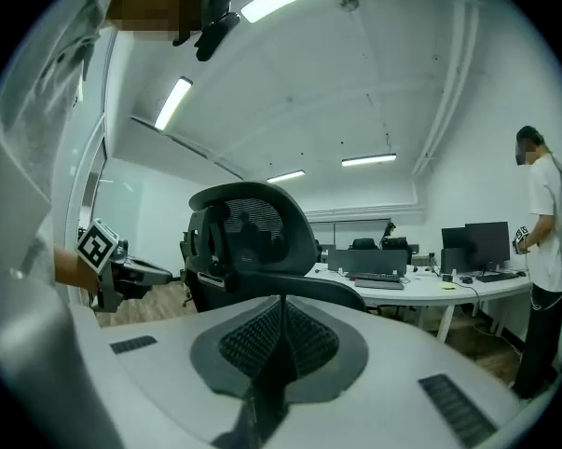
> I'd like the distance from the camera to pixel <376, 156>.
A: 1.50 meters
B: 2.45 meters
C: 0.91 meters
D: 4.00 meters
B
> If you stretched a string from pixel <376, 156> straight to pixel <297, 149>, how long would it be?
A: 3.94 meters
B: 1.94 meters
B
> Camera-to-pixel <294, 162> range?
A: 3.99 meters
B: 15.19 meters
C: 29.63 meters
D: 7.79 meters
A
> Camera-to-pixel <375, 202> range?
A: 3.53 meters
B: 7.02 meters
A
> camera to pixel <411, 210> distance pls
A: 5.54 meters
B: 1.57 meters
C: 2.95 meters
C
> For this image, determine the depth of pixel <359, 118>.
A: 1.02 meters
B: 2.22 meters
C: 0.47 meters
B
